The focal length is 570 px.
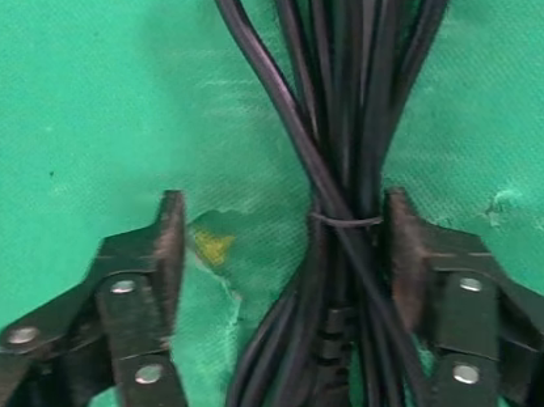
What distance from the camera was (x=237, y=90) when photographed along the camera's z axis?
190 mm

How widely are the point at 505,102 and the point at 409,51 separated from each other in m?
0.041

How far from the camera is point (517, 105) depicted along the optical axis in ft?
0.575

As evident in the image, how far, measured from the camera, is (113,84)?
0.641ft

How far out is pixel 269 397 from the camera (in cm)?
17.8

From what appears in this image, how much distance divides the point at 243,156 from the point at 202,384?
0.288 ft

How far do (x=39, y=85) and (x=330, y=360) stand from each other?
13.6 centimetres

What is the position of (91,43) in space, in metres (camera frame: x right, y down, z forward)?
(-0.063, -0.055, 0.194)

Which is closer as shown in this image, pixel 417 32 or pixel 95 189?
pixel 417 32

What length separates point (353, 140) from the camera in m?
0.164

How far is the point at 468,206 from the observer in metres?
0.183

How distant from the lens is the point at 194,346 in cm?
21.1

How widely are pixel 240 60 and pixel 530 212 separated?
10.4cm

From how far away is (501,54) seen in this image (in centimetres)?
17.4

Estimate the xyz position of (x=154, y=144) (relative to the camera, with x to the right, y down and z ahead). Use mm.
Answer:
(-41, -21, 198)

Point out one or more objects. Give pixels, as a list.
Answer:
- data cable (341, 130)

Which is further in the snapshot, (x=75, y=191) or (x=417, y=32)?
(x=75, y=191)
